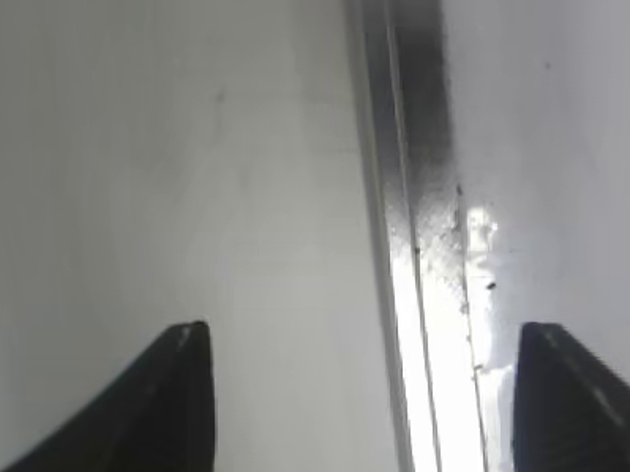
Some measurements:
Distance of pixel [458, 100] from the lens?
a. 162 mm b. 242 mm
a.
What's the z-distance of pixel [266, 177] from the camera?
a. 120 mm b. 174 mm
b.
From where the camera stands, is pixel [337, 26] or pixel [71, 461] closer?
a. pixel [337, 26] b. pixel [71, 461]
b.
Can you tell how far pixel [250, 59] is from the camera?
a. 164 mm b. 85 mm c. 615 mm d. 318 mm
a.
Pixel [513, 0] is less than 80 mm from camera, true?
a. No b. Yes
a.
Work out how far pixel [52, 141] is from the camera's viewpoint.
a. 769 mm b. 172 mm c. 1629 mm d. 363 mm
b.
